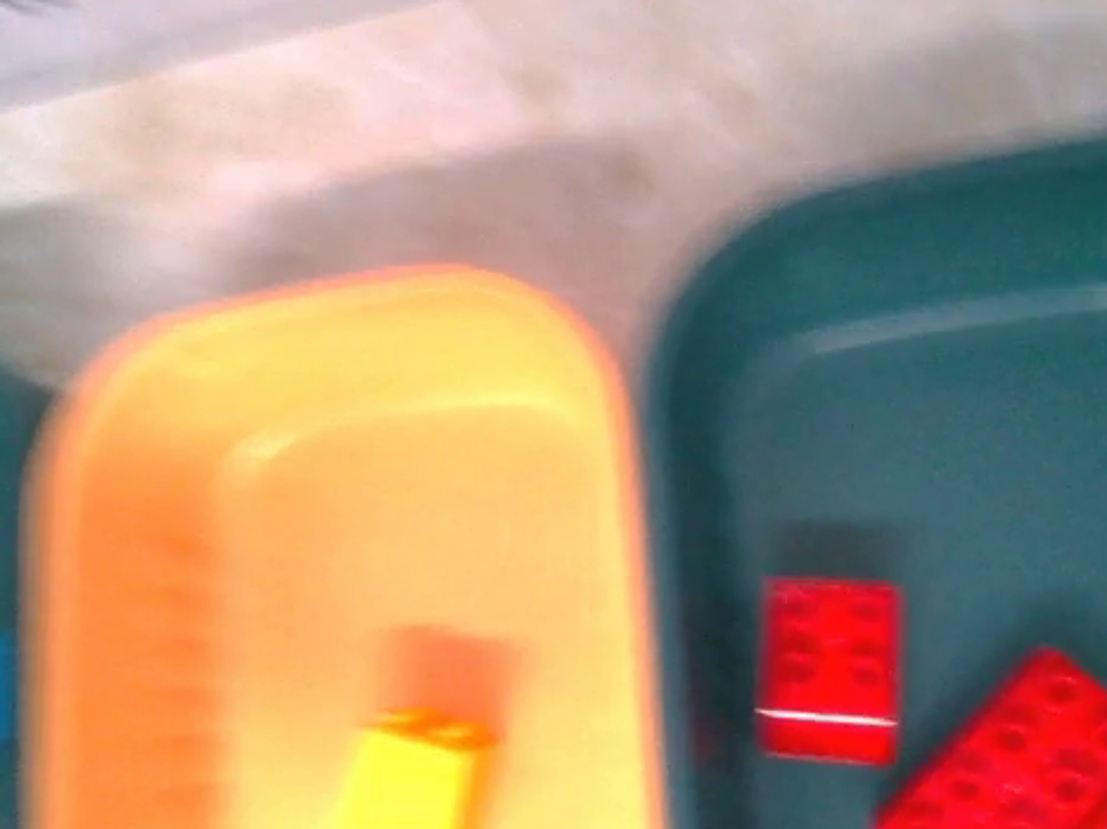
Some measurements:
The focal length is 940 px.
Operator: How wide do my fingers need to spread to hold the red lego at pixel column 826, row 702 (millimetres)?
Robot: 34 mm
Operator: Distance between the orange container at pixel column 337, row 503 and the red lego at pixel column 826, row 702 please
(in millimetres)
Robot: 163 mm
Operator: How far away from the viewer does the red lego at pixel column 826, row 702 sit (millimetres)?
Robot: 240 mm
